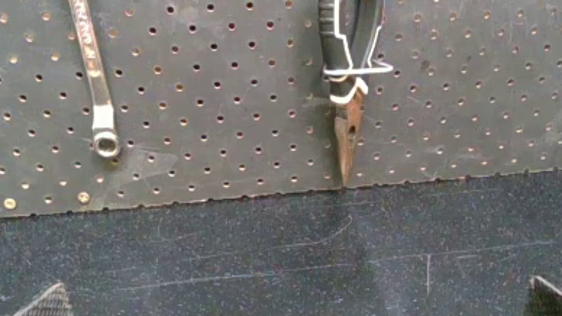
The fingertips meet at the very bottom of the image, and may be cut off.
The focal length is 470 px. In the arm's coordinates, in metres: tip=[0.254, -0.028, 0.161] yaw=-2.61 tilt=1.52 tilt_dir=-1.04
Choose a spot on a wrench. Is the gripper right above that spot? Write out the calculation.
Wrench: pixel (81, 10)
Spot straight below the gripper: below the image
Gap right in the image ≈ -0.141 m
Gap up in the image ≈ 0.214 m
Image right, in the arm's axes = (cos(yaw), sin(yaw)) = (cos(-2.61), sin(-2.61)) = (-0.862, -0.507)
Image up, in the arm's axes = (-sin(yaw), cos(yaw)) = (0.507, -0.862)
Move = gap right * image right + gap up * image up = -0.141 * (-0.862, -0.507) + 0.214 * (0.507, -0.862) = (0.230, -0.113) m
Goal = tip + move = (0.254, -0.028) + (0.230, -0.113) = (0.484, -0.141) m
Distance to move = sqrt(0.230^2 + (-0.113)^2) = 0.256 m
Lined up (within 0.02 m)? 0.256 >= 0.02, so no
